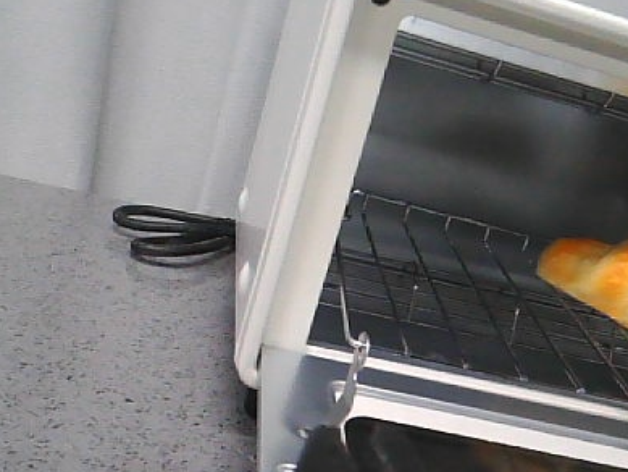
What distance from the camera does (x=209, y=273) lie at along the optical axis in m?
0.509

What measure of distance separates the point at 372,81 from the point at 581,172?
293 mm

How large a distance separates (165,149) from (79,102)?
2.57 inches

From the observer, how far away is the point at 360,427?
1.006 ft

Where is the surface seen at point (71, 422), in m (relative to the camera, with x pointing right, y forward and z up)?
(-0.098, 0.327, -0.075)

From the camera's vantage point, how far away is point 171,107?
57.8 centimetres

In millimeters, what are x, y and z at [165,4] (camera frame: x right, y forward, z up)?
(-100, 554, 157)

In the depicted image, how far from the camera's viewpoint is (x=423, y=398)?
33.1cm

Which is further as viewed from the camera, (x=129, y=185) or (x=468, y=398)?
(x=129, y=185)

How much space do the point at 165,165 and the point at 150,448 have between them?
306mm

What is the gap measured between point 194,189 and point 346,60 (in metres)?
0.322

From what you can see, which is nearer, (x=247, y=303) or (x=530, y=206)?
(x=247, y=303)

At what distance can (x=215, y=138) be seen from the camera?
1.913 ft

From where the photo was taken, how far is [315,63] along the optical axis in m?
0.293

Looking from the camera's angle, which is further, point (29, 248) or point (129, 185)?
point (129, 185)

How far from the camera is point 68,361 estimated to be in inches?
14.65

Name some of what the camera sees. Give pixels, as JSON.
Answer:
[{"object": "black coiled cord", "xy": [173, 235]}]

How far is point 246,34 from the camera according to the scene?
554 mm
